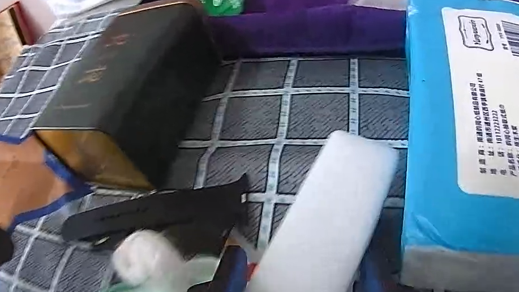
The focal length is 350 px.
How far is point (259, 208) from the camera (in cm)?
17.9
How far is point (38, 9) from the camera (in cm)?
55.6
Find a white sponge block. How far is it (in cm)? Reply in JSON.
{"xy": [300, 281], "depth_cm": 10.6}
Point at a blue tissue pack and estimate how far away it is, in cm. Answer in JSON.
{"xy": [508, 194], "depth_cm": 10.3}
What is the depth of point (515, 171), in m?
0.107
